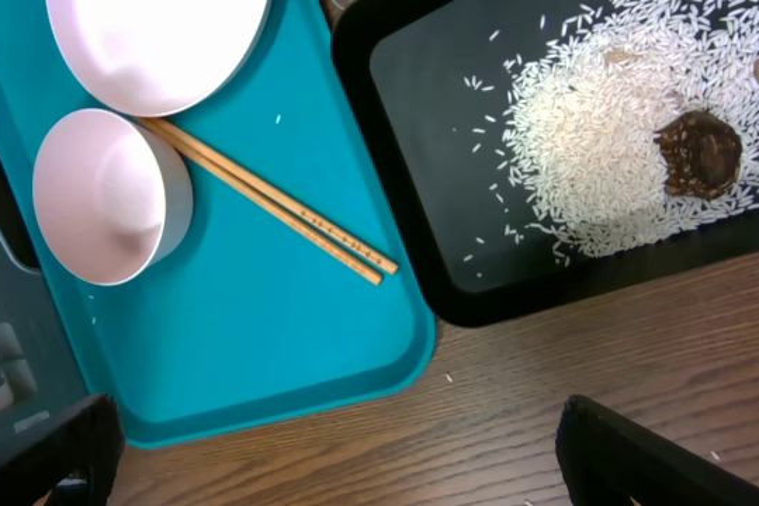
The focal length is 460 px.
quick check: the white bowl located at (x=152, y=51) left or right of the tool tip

Left.

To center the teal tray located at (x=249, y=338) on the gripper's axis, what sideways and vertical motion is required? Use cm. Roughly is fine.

Move 7 centimetres left and 13 centimetres down.

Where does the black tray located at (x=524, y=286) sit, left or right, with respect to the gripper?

That's right.

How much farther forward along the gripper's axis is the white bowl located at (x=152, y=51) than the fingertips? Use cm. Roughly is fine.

Estimated 28 centimetres.

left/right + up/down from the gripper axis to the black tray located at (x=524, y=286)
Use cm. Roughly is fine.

Move 11 centimetres right and 6 centimetres down.

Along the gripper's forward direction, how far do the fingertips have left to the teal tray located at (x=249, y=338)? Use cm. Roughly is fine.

21 centimetres ahead.

